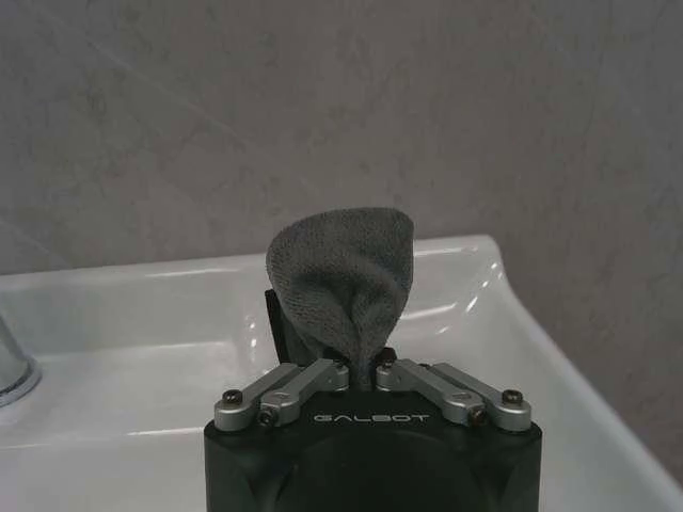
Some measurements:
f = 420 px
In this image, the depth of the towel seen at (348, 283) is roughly 0.178 metres.
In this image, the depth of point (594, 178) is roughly 0.350 metres.
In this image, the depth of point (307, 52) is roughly 0.293 metres.
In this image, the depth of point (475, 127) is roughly 0.324 metres.
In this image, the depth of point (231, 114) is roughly 0.305 metres.
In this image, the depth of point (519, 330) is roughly 0.285 metres.
